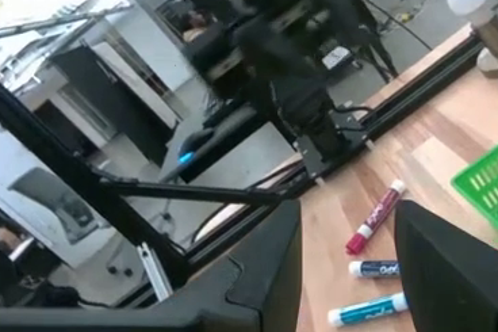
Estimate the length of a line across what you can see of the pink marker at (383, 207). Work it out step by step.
True size ≈ 12.0 cm
Endpoints: (349, 253), (403, 182)
Size in pixels = √((403 - 349)² + (253 - 182)²) = 89 px
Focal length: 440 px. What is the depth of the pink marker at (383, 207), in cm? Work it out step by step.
Depth = focal length · true size / size in pixels = 440 · 12.0 / 89 = 59.3 cm
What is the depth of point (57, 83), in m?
4.064
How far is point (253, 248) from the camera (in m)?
0.077
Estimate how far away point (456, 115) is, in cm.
64.9
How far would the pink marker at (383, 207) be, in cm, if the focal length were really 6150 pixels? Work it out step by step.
Depth = focal length · true size / size in pixels = 6150 · 12.0 / 89 = 829.2 cm
